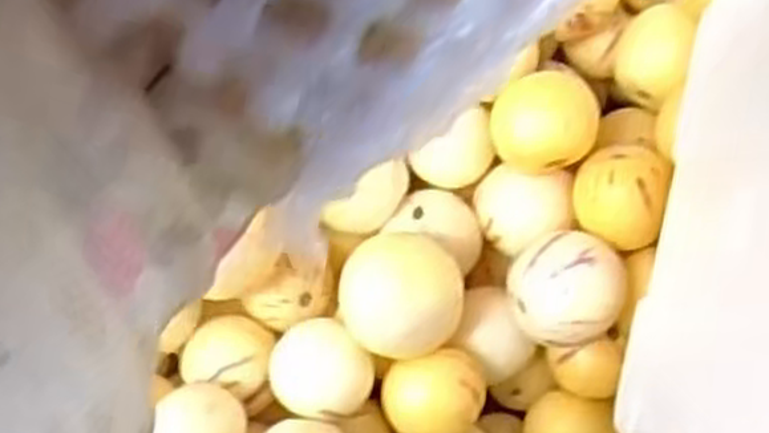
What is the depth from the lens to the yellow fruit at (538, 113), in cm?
49.3
